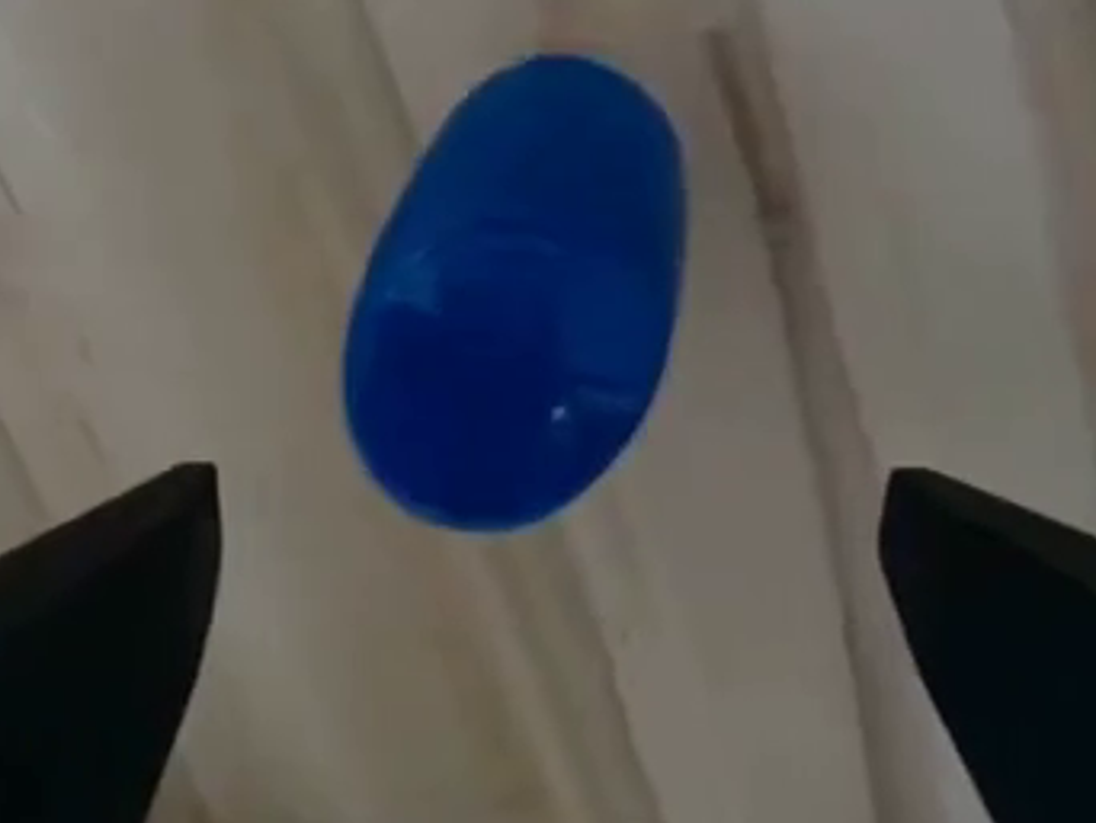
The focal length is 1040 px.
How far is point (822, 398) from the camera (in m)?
0.218
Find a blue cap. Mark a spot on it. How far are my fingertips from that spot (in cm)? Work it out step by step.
Where the fingertips would meet: pixel (577, 520), depth ≈ 11.0 cm
Blue cap: pixel (520, 289), depth ≈ 12.1 cm
Ahead = object depth − fingertip depth = 12.1 − 11.0 = 1.1 cm
Right of the fingertips ≈ -0.6 cm
Down from the fingertips ≈ -2.5 cm
Total distance = √(ahead² + right² + down²) = √(1.1² + (-0.6)² + (-2.5)²) = 2.8 cm
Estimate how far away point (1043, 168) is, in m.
0.200
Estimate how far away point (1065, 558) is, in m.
0.083
